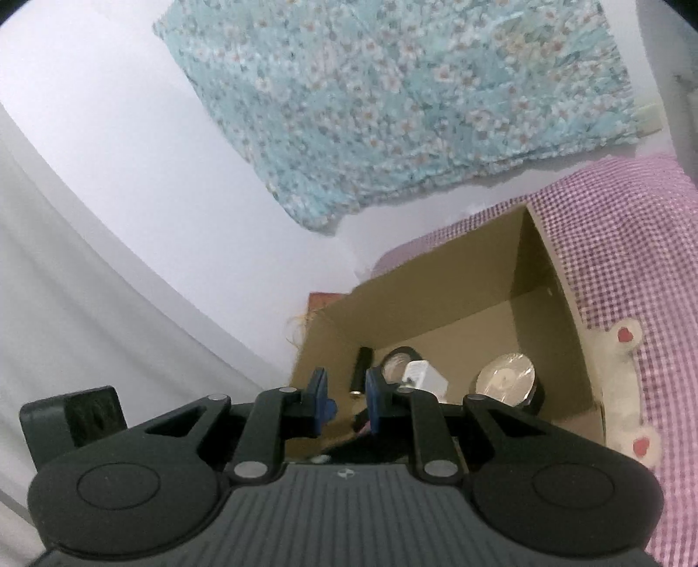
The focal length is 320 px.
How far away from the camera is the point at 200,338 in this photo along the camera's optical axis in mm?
1033

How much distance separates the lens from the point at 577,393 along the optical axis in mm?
223

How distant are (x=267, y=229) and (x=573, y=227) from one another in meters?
0.935

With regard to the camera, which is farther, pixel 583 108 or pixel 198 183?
pixel 198 183

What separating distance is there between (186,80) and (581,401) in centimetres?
135.7

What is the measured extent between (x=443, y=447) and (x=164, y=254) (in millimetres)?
916

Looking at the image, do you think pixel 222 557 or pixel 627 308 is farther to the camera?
pixel 627 308

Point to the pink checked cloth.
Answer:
(632, 262)

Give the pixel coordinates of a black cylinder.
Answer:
(363, 369)

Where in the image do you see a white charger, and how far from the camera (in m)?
(425, 375), 0.311 m

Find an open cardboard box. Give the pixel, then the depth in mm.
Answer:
(436, 297), 370 mm

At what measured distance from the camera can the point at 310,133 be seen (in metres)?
0.926

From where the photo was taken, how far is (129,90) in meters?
0.735

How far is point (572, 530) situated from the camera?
3.3 cm

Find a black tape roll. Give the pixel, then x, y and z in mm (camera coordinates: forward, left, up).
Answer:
(394, 362), at (405, -61, -81)

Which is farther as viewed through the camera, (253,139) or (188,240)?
(253,139)

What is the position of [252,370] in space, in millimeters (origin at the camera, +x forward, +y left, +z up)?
(1080, 321, -250)

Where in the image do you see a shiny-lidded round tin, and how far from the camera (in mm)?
(505, 377), 246 mm

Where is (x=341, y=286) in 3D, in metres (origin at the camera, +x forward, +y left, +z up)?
(1.241, 0.017, 0.045)

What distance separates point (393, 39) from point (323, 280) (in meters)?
0.835

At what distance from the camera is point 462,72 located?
0.638m

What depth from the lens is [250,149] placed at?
104.8cm

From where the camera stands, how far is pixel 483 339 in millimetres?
342
